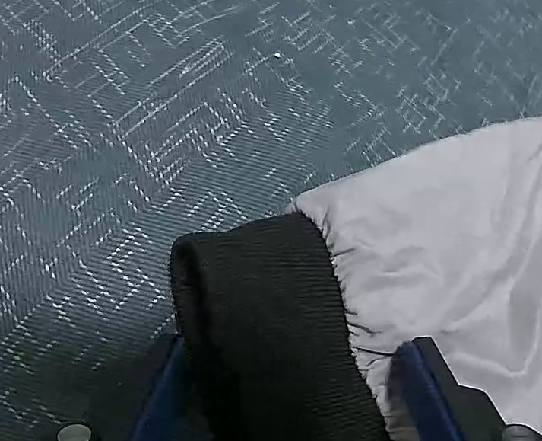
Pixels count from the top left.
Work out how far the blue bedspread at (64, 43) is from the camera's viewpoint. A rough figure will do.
14cm

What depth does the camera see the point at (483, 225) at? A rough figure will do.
14cm

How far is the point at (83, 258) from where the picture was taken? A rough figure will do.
12cm

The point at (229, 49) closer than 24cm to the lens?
Yes

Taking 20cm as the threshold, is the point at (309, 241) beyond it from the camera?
No

